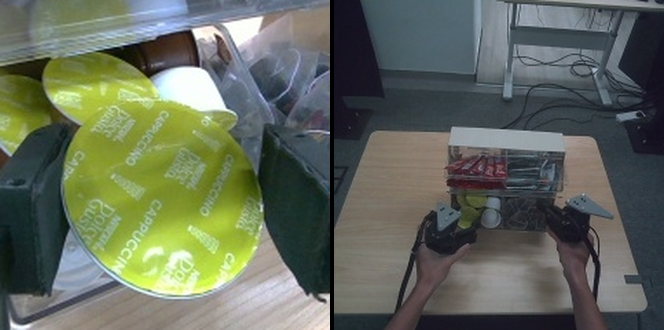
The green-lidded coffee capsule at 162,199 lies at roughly 8.2 cm from the camera.
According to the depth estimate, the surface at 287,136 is 9.5 cm from the camera.
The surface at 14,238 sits 7.1 cm from the camera.
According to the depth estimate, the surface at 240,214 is 8.7 cm from the camera.
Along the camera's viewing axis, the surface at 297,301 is 21.9 cm out.
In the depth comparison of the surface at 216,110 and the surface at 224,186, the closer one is the surface at 224,186.
